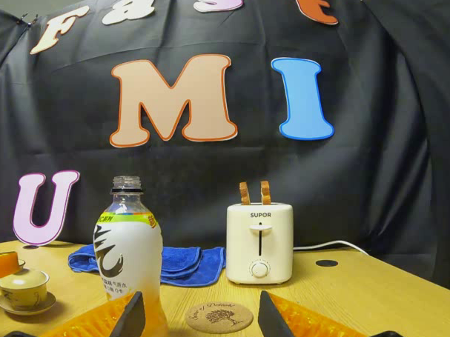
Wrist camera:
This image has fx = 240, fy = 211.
Q1. Planning a pinch grasp on the white toaster: how wide is it, in millimeters? Reply in plain English.
A1. The white toaster: about 117 mm.

Q2. Compare the round cork coaster with the white toaster: which one is closer to the camera? Reply in plain English.
A2. The round cork coaster is the nearer one.

Q3. What distance separates the teacup from the camera, in millimeters? Reply in plain English.
A3. Somewhere near 206 mm.

